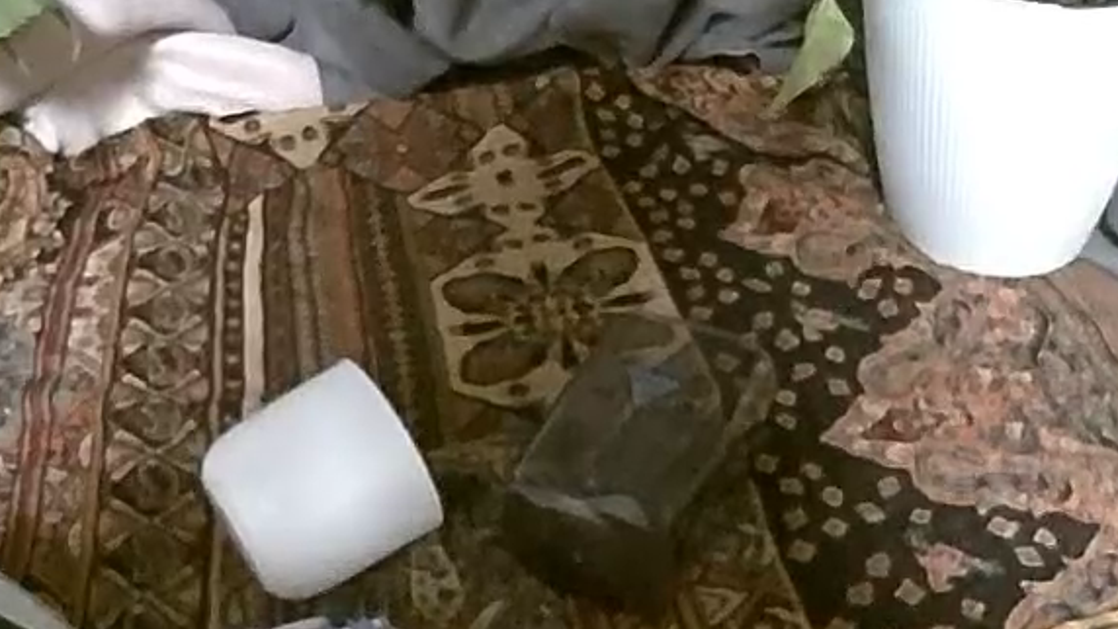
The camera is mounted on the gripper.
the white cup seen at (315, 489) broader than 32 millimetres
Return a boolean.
True
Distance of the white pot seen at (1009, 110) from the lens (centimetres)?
45.4 centimetres.
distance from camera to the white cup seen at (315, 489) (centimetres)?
39.1 centimetres.
